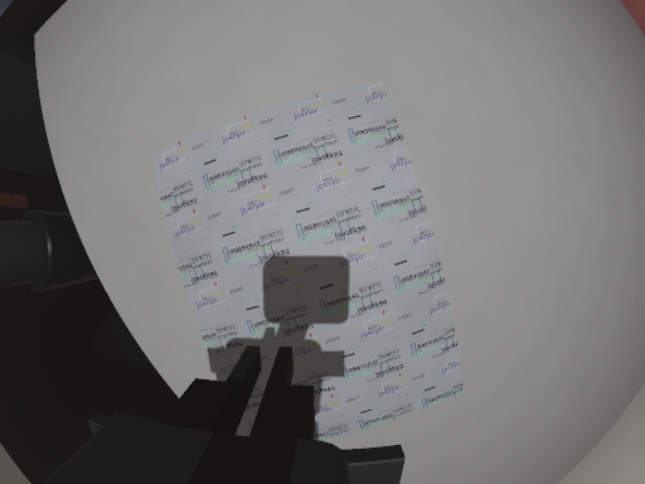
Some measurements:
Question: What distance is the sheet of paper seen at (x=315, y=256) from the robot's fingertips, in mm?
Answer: Approx. 102 mm

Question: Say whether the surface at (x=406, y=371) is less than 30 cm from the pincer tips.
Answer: Yes

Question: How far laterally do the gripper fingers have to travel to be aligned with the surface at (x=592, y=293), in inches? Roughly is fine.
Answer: Right by 14 in

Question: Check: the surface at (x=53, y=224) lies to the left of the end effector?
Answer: Yes

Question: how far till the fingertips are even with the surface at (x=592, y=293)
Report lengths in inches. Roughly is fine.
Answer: Approx. 4 in

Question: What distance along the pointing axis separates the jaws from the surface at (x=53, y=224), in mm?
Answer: Approx. 83 mm

